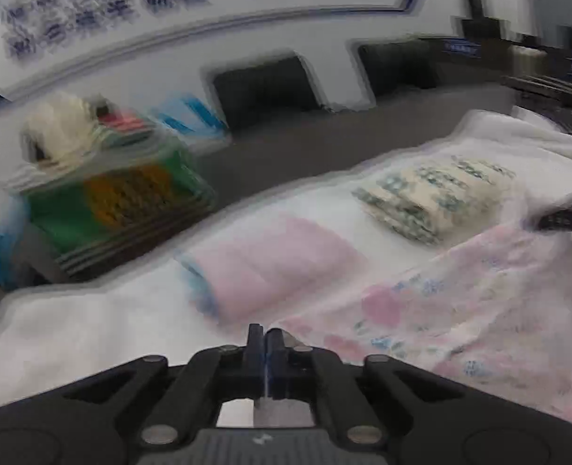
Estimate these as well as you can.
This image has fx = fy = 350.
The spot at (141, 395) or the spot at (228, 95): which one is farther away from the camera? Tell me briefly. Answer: The spot at (228, 95) is the more distant one.
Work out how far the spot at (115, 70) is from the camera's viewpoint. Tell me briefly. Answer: The spot at (115, 70) sits about 5.9 feet away.
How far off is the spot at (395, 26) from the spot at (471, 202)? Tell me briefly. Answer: 9.1 feet or so.
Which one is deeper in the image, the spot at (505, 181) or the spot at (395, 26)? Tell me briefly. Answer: The spot at (395, 26) is further away.
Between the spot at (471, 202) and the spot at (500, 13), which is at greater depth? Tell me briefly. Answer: The farther one is the spot at (500, 13).
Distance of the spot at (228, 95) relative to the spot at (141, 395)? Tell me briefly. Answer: roughly 5.0 feet
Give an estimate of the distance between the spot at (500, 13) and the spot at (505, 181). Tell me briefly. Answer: Roughly 12.3 feet in a straight line.
